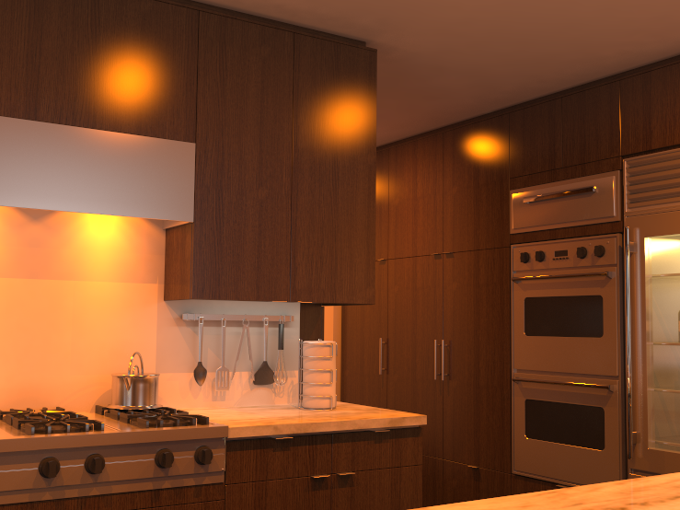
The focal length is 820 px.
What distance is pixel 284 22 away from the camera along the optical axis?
11.7 ft

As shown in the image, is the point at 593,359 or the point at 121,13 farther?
the point at 593,359

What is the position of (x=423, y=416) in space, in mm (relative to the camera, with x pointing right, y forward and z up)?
(342, 3328, -659)

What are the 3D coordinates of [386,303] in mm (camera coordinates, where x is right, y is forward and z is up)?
(324, 5751, -341)

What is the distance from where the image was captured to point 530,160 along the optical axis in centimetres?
467

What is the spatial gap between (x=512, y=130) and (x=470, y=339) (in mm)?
1279

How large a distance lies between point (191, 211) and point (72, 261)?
53 cm

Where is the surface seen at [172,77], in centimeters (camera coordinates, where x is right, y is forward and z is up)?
(-66, 322, 70)

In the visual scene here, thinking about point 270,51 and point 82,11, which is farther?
point 270,51

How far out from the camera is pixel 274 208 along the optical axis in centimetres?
343

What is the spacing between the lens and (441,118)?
5175mm

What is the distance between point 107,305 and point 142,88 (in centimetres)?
88

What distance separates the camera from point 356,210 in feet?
12.0

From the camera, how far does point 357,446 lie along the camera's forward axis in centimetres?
317

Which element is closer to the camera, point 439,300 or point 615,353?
point 615,353

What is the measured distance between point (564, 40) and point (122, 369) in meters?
2.45

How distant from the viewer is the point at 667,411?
3.84 meters

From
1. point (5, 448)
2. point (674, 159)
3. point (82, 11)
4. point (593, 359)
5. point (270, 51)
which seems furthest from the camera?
point (593, 359)

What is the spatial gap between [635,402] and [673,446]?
27 cm

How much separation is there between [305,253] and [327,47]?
930 mm

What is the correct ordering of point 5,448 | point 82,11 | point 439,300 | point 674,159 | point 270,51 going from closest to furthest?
point 5,448
point 82,11
point 270,51
point 674,159
point 439,300

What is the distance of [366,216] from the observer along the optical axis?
3.69 metres

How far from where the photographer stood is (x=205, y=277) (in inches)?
128
